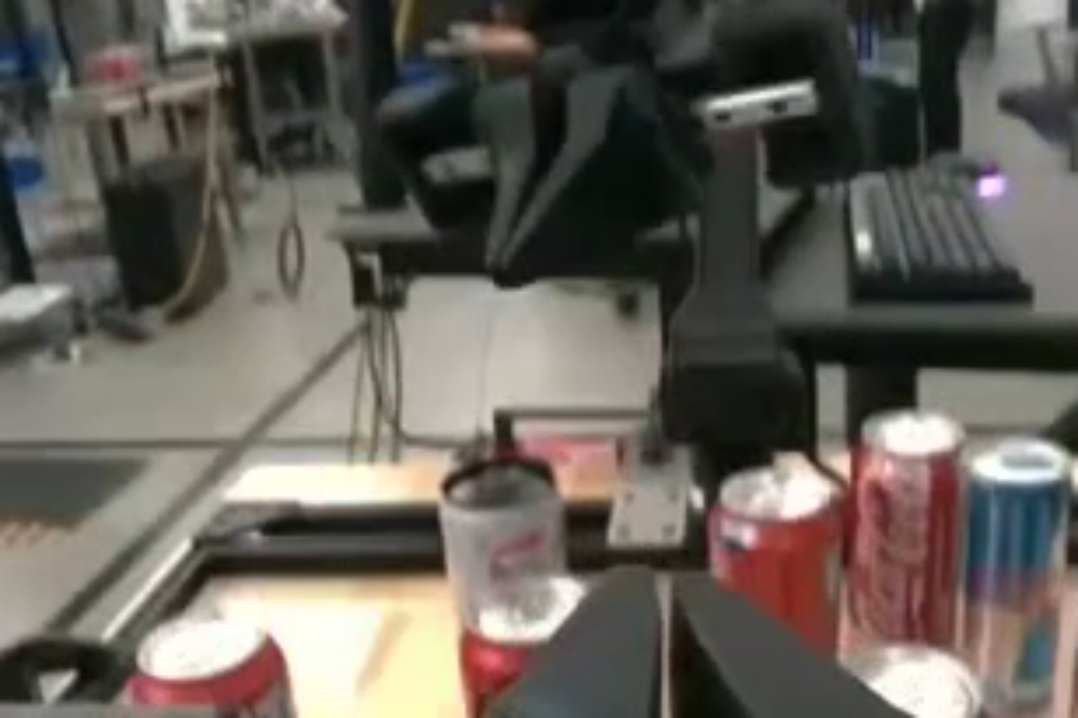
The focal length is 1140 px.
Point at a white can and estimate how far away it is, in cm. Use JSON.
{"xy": [498, 499], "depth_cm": 52.0}
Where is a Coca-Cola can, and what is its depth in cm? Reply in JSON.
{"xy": [505, 614], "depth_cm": 48.6}
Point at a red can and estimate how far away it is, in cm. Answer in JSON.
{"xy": [211, 660], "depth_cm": 47.2}
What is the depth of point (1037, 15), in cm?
443.5
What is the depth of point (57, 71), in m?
4.705
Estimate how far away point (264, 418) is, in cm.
354.4
